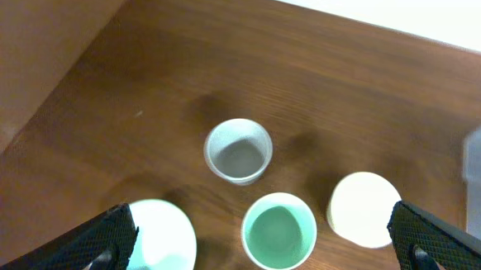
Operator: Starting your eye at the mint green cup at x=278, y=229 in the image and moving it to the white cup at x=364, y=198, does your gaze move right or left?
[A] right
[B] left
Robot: [A]
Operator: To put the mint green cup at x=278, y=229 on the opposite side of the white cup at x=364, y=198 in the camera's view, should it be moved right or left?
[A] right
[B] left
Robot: [A]
